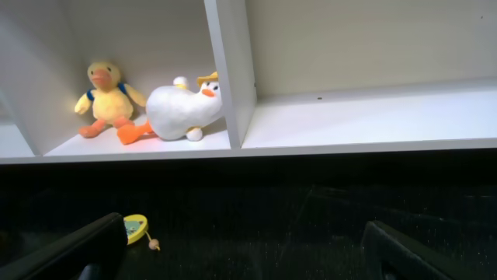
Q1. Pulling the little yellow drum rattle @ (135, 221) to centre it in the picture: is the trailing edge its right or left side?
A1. left

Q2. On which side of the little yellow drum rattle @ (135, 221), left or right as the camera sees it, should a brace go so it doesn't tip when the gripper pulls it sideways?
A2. right

